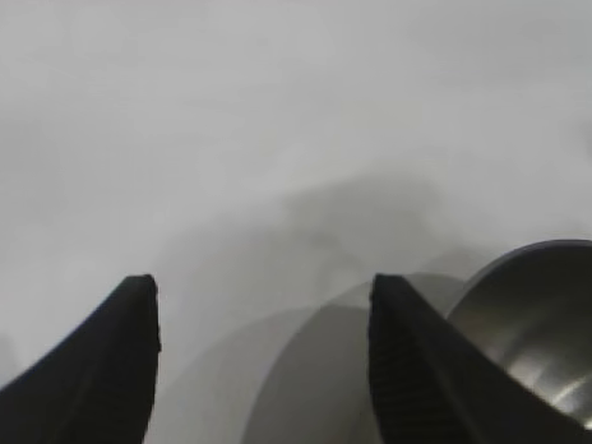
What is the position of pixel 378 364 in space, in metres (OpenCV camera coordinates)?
(0.014, 0.025, 0.117)

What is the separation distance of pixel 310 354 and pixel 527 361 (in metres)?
0.106

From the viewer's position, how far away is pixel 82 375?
0.276 ft

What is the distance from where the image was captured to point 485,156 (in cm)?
40.8

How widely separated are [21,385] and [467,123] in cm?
37.1

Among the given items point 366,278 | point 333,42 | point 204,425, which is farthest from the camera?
point 333,42

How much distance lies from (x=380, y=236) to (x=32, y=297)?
6.92 inches

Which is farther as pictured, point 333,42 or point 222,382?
point 333,42

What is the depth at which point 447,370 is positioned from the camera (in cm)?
8.9

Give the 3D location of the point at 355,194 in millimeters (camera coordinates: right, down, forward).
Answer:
(32, -15, 350)

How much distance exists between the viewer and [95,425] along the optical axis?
0.264ft

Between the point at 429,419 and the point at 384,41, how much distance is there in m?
0.353

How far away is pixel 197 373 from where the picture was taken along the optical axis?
0.275 metres

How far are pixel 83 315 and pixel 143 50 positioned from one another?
0.139 metres

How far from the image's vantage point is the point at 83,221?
0.276 m

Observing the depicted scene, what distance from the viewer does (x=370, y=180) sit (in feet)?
1.179

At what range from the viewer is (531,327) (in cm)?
31.5

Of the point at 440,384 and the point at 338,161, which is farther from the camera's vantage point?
the point at 338,161

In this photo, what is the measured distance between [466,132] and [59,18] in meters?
0.247

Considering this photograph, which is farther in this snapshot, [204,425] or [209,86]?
[209,86]

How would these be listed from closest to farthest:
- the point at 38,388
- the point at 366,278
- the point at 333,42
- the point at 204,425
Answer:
the point at 38,388
the point at 204,425
the point at 366,278
the point at 333,42

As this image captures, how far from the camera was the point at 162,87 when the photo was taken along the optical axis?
1.052 ft

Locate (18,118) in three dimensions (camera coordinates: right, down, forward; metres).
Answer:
(-0.121, -0.045, 0.279)
